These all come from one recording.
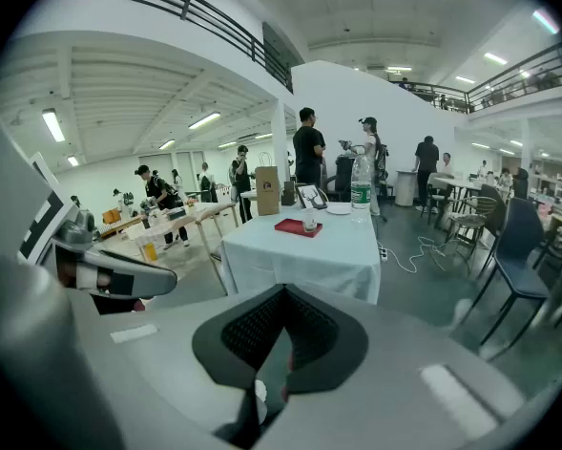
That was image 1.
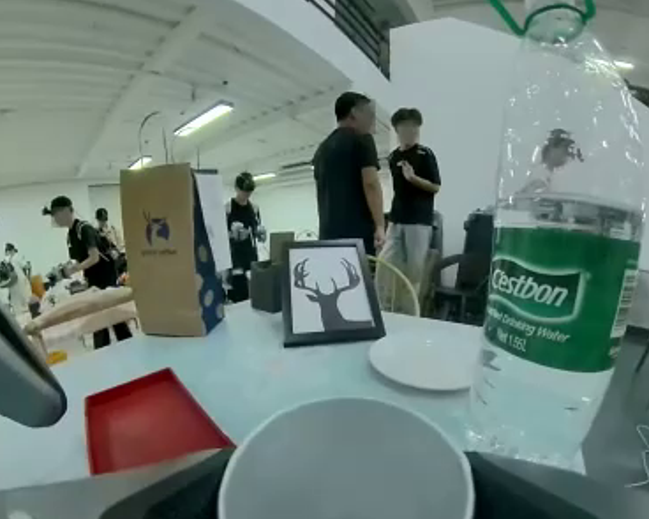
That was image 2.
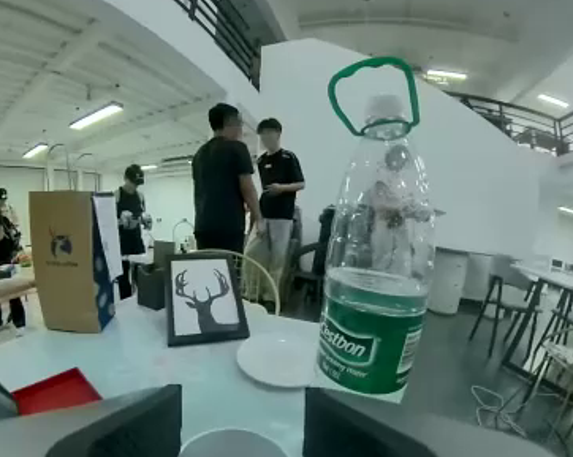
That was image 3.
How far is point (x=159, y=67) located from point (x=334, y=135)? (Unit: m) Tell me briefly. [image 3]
About 2.21 metres apart.
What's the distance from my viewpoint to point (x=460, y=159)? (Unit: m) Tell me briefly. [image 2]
Point (x=460, y=159) sits about 2.65 metres away.
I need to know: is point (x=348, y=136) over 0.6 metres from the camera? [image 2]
yes
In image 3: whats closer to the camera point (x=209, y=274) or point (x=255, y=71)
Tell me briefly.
The closer one is point (x=209, y=274).
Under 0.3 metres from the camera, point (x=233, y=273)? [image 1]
no
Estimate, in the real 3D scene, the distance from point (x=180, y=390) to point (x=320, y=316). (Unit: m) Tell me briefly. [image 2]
approx 0.21 metres
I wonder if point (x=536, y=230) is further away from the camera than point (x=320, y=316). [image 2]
no
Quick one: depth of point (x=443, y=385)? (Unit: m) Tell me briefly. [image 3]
Roughly 1.17 metres from the viewpoint.
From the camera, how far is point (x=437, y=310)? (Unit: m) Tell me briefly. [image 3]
Around 2.47 metres.
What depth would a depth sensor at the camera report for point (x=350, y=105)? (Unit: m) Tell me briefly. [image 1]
Approximately 2.36 metres.
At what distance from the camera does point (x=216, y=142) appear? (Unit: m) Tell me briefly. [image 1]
About 4.86 metres.
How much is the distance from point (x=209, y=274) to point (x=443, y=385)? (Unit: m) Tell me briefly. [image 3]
It comes to 1.59 metres.
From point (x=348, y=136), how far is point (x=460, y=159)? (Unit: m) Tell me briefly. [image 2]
The distance is about 1.90 metres.
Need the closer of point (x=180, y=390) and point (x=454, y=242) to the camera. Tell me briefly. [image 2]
I'd say point (x=180, y=390).
